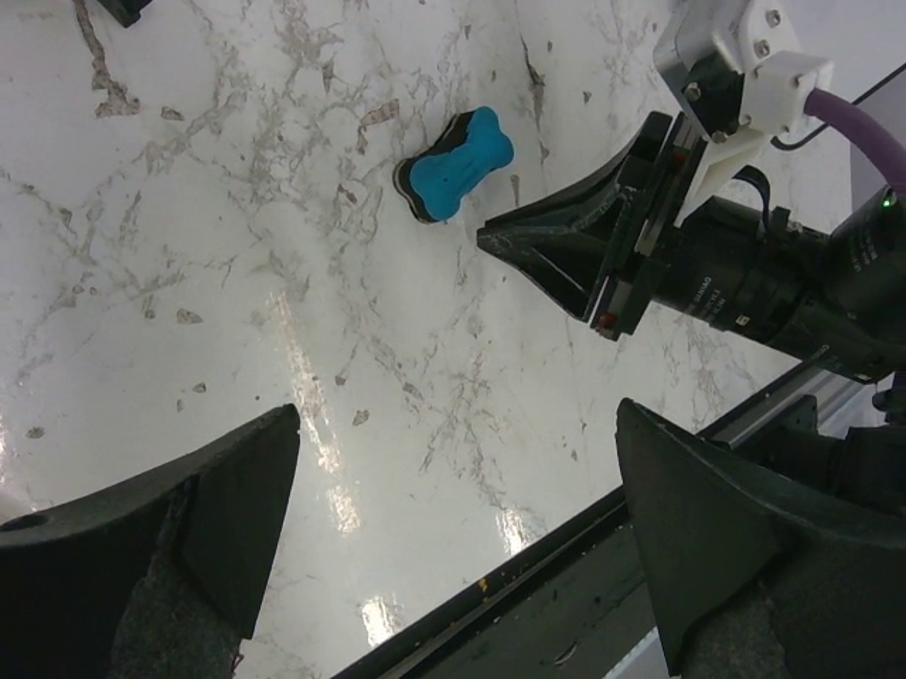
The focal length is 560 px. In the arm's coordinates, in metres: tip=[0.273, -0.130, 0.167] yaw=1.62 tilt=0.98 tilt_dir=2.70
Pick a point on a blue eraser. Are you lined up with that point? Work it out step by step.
Blue eraser: at (473, 147)
Going straight down, the gripper lands at: (280, 364)
Gap right in the image ≈ 0.104 m
Gap up in the image ≈ 0.119 m
Image right, in the arm's axes = (cos(yaw), sin(yaw)) = (cos(1.62), sin(1.62)) = (-0.049, 0.999)
Image up, in the arm's axes = (-sin(yaw), cos(yaw)) = (-0.999, -0.049)
Move = gap right × image right + gap up × image up = 0.104 × (-0.049, 0.999) + 0.119 × (-0.999, -0.049) = (-0.124, 0.098) m
Goal = tip + move = (0.273, -0.130) + (-0.124, 0.098) = (0.149, -0.032) m
Distance to move = √((-0.124)² + 0.098²) = 0.158 m
Lined up (within 0.02 m)? 0.158 ≥ 0.02, so no
